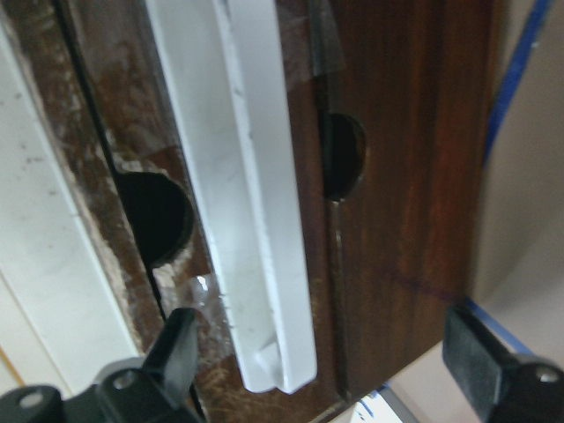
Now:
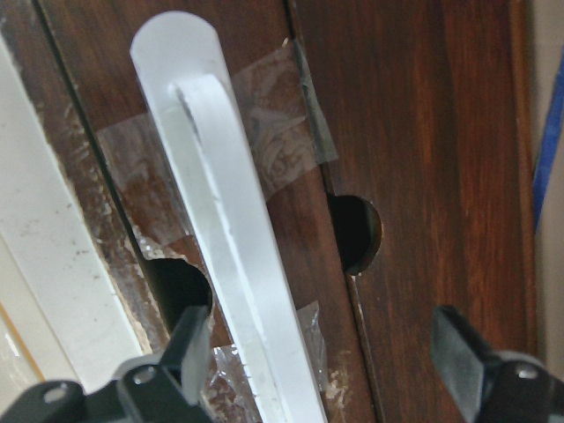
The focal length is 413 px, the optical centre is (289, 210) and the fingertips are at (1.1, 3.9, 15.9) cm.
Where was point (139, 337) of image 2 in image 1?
[107, 265]
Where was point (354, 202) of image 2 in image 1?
[341, 122]
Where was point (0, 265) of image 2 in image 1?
out of view
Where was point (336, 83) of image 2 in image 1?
out of view
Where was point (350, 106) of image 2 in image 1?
[355, 11]
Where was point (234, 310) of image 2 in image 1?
[220, 235]
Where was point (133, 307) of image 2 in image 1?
[103, 231]
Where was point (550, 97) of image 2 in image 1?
[519, 33]
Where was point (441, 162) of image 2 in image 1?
[425, 88]
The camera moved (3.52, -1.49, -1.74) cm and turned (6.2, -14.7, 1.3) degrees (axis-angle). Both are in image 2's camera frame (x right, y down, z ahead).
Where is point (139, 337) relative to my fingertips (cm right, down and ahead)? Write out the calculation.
Match in image 1: (107, 265)
Lens distortion: small
With the camera's turn undone = (107, 265) rotated by (-6.2, 14.7, -1.3) degrees = (222, 308)
Shift in x = 222 - 139 = 83 px
Pixels from centre = 222 - 289 = -67 px
Depth = (focal length * move right - pixels from centre * move ahead) / shift = (413 * 3.52 - (-67) * (-1.74)) / 83 = (1453.76 - 116.58) / 83 = 1337.18 / 83 = 16.1 cm
Right of the camera = (x - centre x) * depth / focal length = (139 - 289) * 16.1 / 413 = -5.8 cm
Down from the camera = (y - centre y) * depth / focal length = (337 - 210) * 16.1 / 413 = 5.0 cm
From the fingertips = (right, down, depth) - fingertips = (-5.8, 5.0, 16.1) - (1.1, 3.9, 15.9) = (-6.9, 1.1, 0.2) cm
Between the fingers? no
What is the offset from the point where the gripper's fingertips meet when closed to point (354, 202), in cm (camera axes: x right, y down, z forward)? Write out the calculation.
Match in image 1: (341, 122)
Lens distortion: small
With the camera's turn undone = (341, 122) rotated by (-6.2, 14.7, -1.3) degrees = (451, 161)
Shift in x = 451 - 354 = 97 px
Pixels from centre = 451 - 289 = 162 px
Depth = (focal length * move right - pixels from centre * move ahead) / shift = (413 * 3.52 - 162 * (-1.74)) / 97 = (1453.76 - (-281.88)) / 97 = 1735.64 / 97 = 17.9 cm
Right of the camera = (x - centre x) * depth / focal length = (354 - 289) * 17.9 / 413 = 2.8 cm
Down from the camera = (y - centre y) * depth / focal length = (202 - 210) * 17.9 / 413 = -0.3 cm
From the fingertips = (right, down, depth) - fingertips = (2.8, -0.3, 17.9) - (1.1, 3.9, 15.9) = (1.7, -4.2, 2.0) cm
Between the fingers? no
